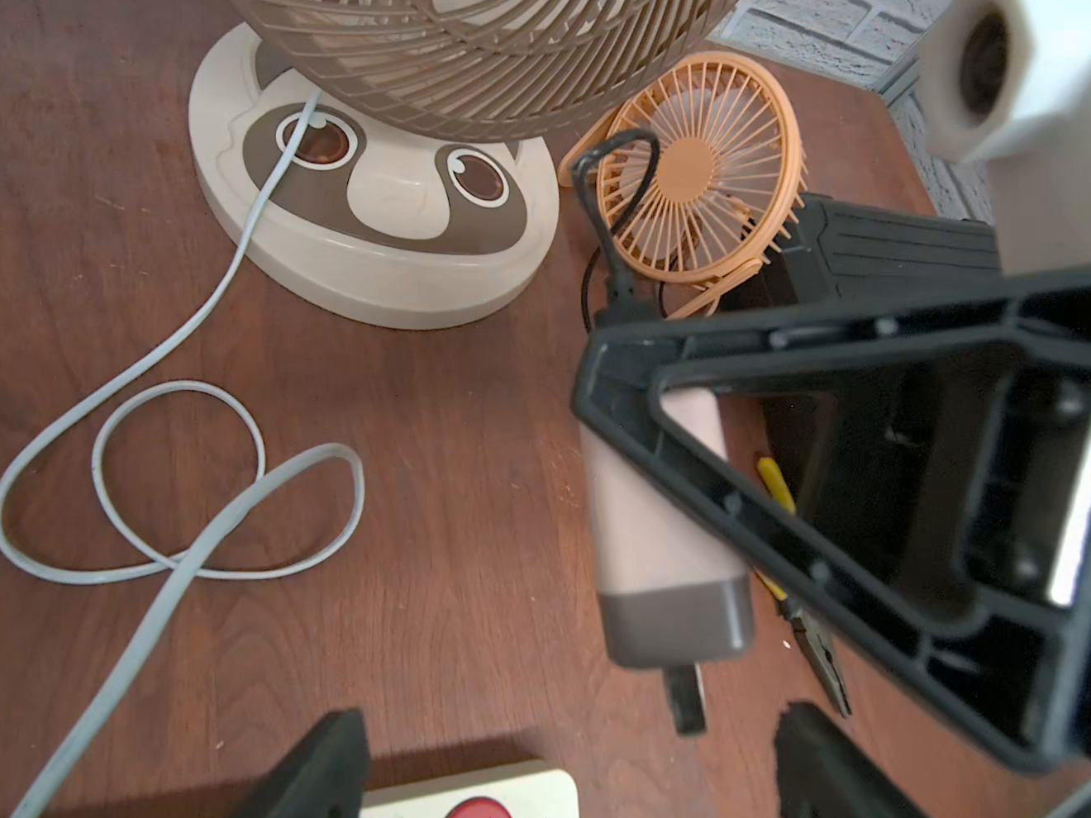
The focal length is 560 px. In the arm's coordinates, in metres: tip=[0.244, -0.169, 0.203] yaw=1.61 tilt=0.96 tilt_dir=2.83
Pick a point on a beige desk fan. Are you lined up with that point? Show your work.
Beige desk fan: pixel (474, 20)
Where the gripper would land if lowered vertically: (391, 688)
Offset right in the image ≈ -0.023 m, after correcting for the viewing angle (in raw pixels, the point is right of the landing spot)
Offset up in the image ≈ 0.207 m
Image right, in the arm's axes = (cos(yaw), sin(yaw)) = (cos(1.61), sin(1.61)) = (-0.039, 0.999)
Image up, in the arm's axes = (-sin(yaw), cos(yaw)) = (-0.999, -0.039)
Move = offset right * image right + offset up * image up = -0.023 * (-0.039, 0.999) + 0.207 * (-0.999, -0.039) = (-0.206, -0.031) m
New position = tip + move = (0.244, -0.169) + (-0.206, -0.031) = (0.038, -0.200) m
Distance to move = sqrt((-0.206)^2 + (-0.031)^2) = 0.208 m
Lined up (within 0.02 m)? 0.208 >= 0.02, so no
